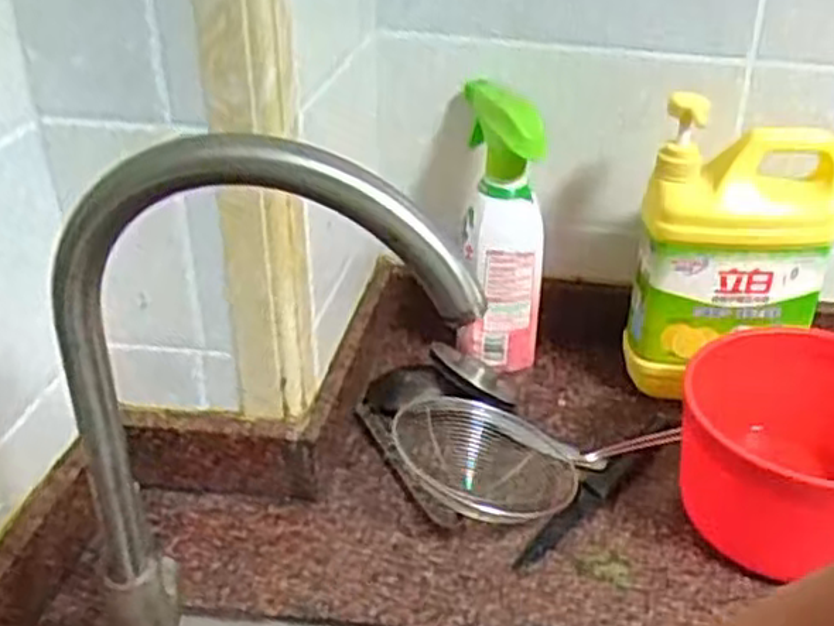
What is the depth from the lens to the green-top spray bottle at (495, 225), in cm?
76.5
